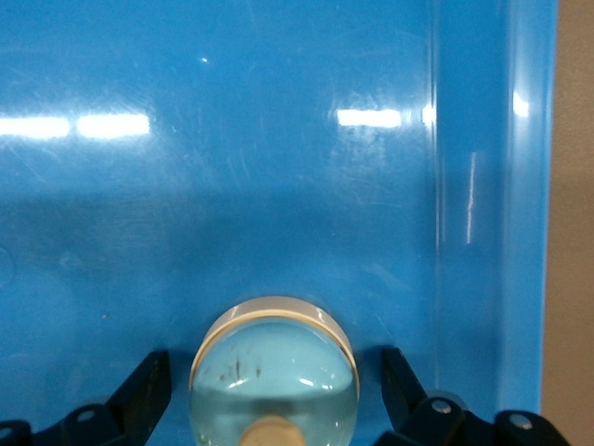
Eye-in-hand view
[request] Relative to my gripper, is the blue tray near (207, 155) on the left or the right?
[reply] Left
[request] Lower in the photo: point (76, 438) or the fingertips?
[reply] Point (76, 438)
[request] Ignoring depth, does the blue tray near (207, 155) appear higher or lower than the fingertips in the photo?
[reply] Higher
